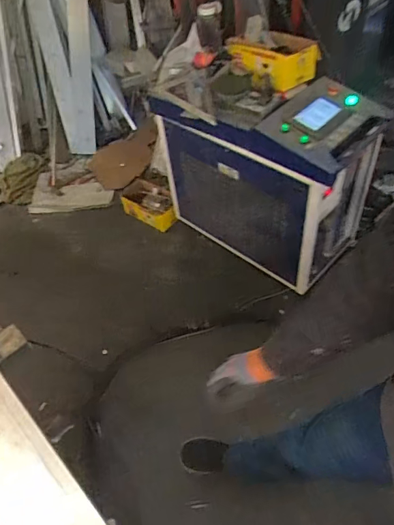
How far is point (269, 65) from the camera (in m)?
1.399
